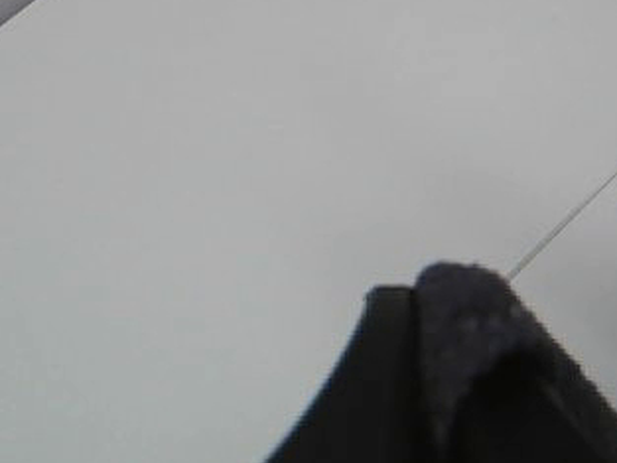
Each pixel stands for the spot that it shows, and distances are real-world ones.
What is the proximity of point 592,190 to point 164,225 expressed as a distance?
309 mm

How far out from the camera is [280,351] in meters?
0.63

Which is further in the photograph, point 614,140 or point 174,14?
point 174,14

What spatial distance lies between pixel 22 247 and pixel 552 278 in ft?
1.34

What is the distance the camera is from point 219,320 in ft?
2.17

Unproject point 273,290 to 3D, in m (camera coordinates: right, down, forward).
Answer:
(-0.023, 0.038, 0.656)

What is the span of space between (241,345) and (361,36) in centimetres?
25.5

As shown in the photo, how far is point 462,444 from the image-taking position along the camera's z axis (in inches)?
3.44

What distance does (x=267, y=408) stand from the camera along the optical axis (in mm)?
614

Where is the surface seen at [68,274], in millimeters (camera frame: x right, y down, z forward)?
(-171, 29, 738)

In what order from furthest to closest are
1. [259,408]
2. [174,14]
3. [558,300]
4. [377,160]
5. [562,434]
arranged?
[174,14] > [377,160] > [259,408] > [558,300] > [562,434]

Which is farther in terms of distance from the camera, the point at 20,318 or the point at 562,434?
the point at 20,318

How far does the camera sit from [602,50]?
0.64m

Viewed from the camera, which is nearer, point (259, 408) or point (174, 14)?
point (259, 408)

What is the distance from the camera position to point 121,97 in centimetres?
81.5

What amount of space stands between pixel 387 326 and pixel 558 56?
0.59m

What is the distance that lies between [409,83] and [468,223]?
13.2 centimetres

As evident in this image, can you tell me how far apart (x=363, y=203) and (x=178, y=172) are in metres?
0.16

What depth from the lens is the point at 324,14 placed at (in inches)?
30.32

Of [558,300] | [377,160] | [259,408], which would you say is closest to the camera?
[558,300]

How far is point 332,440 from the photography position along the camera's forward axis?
8.5 cm

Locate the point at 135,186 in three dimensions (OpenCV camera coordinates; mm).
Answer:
(-129, -35, 756)

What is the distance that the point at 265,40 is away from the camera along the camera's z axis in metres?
0.78
